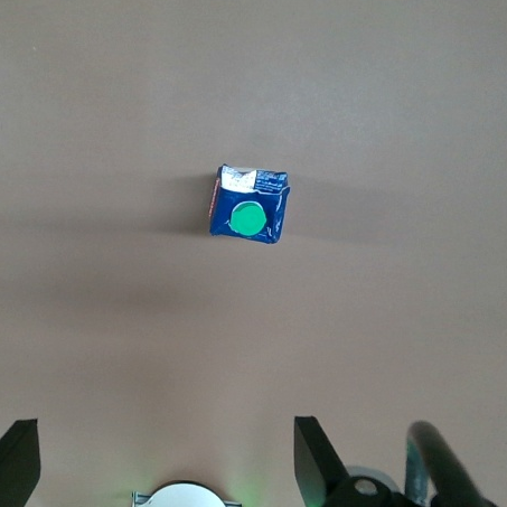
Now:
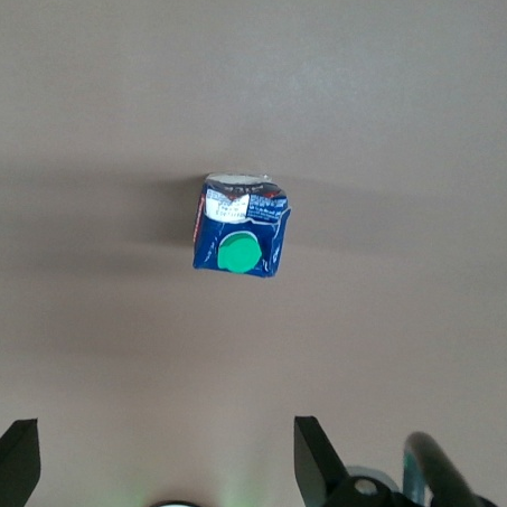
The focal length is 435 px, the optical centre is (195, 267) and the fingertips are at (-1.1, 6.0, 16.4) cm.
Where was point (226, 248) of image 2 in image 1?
[237, 213]
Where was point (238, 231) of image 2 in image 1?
[248, 200]
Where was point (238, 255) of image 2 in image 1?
[248, 220]
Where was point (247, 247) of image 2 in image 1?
[255, 214]
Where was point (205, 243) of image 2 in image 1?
[220, 211]
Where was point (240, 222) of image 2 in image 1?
[249, 192]
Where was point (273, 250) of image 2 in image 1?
[276, 220]
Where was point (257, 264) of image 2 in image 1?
[263, 230]
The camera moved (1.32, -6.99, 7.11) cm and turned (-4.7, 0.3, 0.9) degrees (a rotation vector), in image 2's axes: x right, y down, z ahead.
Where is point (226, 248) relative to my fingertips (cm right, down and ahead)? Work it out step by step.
In image 1: (237, 213)
Lens distortion: small
Corrected for the turn = (237, 213) rotated by (4.7, -0.3, -0.9) degrees = (234, 176)
Parallax in y = 176 - 248 = -72 px
Pixels from centre = 176 - 267 = -91 px
Depth = (focal length · move down - pixels from centre · move ahead) / parallax = (435 · (-6.99) - (-91) · 7.11) / (-72) = (-3040.65 - (-647.01)) / (-72) = -2393.64 / (-72) = 33.2 cm
Right of the camera = (x - centre x) · depth / focal length = (226 - 195) · 33.2 / 435 = 2.4 cm
Down from the camera = (y - centre y) · depth / focal length = (248 - 267) · 33.2 / 435 = -1.5 cm
From the fingertips = (right, down, depth) - fingertips = (2.4, -1.5, 33.2) - (-1.1, 6.0, 16.4) = (3.5, -7.5, 16.8) cm
Would the fingertips close on that exact spot? no
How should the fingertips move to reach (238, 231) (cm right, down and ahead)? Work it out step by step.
In image 1: (248, 200)
Lens distortion: small
Corrected for the turn = (248, 200) rotated by (4.7, -0.3, -0.9) degrees = (245, 162)
Parallax in y = 162 - 231 = -69 px
Pixels from centre = 162 - 267 = -105 px
Depth = (focal length · move down - pixels from centre · move ahead) / parallax = (435 · (-6.99) - (-105) · 7.11) / (-69) = (-3040.65 - (-746.55)) / (-69) = -2294.1 / (-69) = 33.2 cm
Right of the camera = (x - centre x) · depth / focal length = (238 - 195) · 33.2 / 435 = 3.3 cm
Down from the camera = (y - centre y) · depth / focal length = (231 - 267) · 33.2 / 435 = -2.7 cm
From the fingertips = (right, down, depth) - fingertips = (3.3, -2.7, 33.2) - (-1.1, 6.0, 16.4) = (4.4, -8.7, 16.8) cm
Would the fingertips close on that exact spot? no
